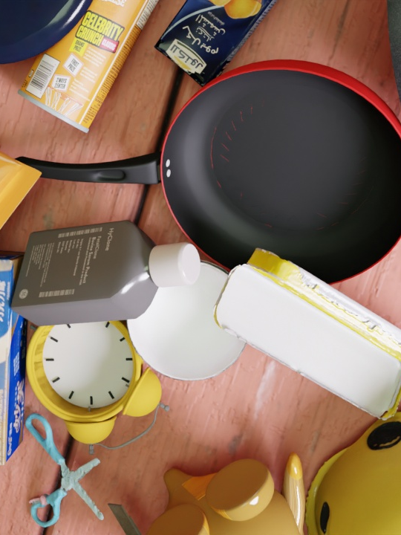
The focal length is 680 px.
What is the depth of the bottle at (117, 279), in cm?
61.2
